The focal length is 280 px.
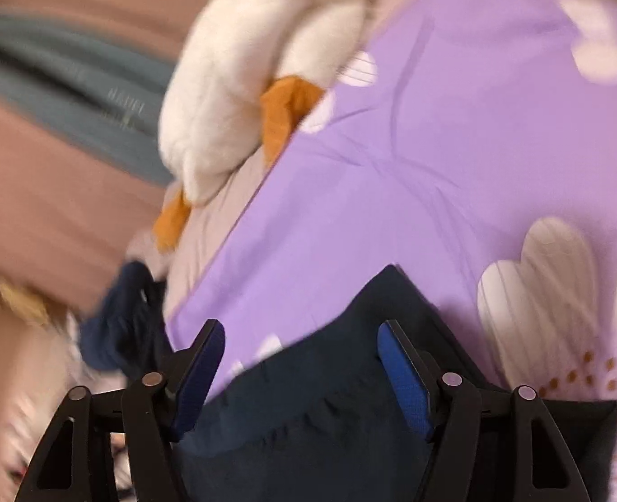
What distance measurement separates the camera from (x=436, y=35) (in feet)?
0.66

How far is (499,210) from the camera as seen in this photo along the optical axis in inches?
6.04

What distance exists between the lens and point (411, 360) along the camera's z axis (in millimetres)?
85

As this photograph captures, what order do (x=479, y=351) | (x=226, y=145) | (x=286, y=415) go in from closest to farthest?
1. (x=479, y=351)
2. (x=286, y=415)
3. (x=226, y=145)

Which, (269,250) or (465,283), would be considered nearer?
(465,283)

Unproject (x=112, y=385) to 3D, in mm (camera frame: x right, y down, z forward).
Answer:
(-681, 471, 706)

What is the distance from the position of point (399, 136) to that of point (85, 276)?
152.8cm

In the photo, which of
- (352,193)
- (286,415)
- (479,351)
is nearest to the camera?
(479,351)

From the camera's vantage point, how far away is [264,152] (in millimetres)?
363

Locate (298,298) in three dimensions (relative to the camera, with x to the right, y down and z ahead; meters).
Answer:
(-0.010, 0.050, 0.288)

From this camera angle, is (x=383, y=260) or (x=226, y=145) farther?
(x=226, y=145)

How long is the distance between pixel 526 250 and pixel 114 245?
55.33 inches

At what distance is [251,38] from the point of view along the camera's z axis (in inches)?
10.35

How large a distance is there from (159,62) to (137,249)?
79.0cm

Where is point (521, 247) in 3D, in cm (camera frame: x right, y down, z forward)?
(13.1, -0.2, 13.4)

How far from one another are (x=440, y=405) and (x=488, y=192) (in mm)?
157

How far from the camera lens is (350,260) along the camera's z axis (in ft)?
0.82

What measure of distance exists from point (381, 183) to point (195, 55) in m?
0.32

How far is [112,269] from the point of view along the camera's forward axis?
113.8cm

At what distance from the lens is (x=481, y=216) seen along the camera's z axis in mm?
164

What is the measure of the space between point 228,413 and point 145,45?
1052 millimetres

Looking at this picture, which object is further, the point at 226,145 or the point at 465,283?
the point at 226,145

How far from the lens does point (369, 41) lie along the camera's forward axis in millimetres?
258
